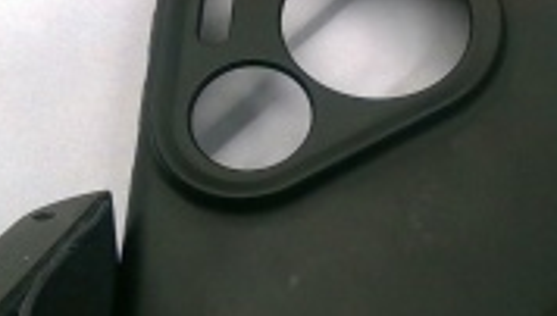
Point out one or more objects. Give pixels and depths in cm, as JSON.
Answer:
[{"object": "black phone case", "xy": [392, 236], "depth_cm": 8.5}]

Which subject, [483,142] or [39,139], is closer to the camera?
[483,142]

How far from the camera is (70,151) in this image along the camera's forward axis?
116mm

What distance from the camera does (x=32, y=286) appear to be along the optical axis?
69 mm

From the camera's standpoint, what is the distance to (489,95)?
0.304ft

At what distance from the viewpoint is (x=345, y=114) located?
0.091 meters

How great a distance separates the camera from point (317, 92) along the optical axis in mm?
94

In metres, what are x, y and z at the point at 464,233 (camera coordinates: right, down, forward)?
(0.024, 0.010, 0.085)

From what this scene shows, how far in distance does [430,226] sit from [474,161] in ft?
0.036

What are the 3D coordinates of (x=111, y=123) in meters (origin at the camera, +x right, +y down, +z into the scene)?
(-0.028, -0.006, 0.117)

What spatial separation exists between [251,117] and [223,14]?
0.052 ft

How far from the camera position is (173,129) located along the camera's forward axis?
9.3 centimetres

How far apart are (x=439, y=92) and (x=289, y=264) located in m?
0.031

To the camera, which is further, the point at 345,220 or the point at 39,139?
the point at 39,139

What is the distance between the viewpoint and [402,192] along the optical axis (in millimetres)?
87

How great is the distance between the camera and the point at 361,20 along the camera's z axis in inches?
4.78
